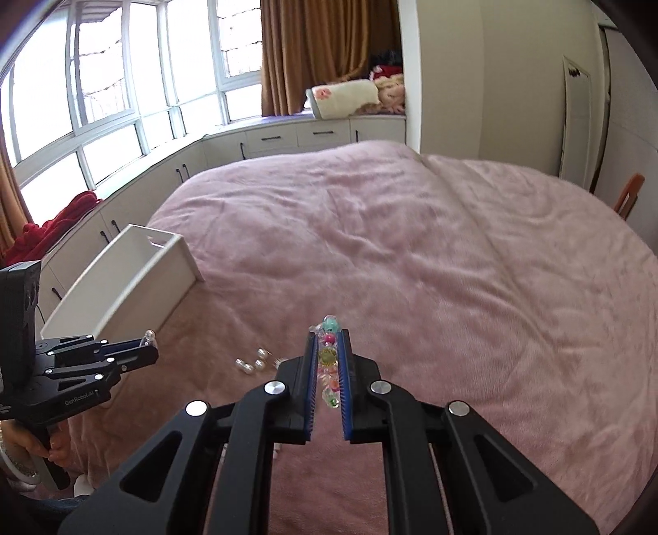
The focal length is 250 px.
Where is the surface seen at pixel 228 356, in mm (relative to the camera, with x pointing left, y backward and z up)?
(128, -291, -105)

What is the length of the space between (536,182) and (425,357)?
867mm

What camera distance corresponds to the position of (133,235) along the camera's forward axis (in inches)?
15.04

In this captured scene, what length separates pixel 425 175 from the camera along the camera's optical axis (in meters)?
0.495

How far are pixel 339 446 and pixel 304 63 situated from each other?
224.8cm

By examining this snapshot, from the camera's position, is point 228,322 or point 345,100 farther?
point 345,100

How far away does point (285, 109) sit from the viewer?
167.7 centimetres

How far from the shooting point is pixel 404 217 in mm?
397

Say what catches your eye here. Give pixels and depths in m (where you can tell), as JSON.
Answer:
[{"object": "colourful beaded bracelet", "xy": [329, 362]}, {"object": "box", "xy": [123, 276], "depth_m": 0.376}, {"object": "wooden chair", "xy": [627, 198]}]

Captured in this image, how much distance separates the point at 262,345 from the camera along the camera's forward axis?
11.93 inches

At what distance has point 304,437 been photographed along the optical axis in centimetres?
6.7

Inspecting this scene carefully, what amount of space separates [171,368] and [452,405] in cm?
33.9

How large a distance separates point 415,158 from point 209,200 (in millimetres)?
567

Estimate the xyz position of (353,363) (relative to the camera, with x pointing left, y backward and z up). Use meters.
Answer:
(-0.010, -0.096, -0.036)

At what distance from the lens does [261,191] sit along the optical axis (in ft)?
1.995

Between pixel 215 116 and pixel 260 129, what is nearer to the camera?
pixel 260 129

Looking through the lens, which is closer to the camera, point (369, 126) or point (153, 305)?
point (153, 305)

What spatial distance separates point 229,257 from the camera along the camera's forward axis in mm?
432
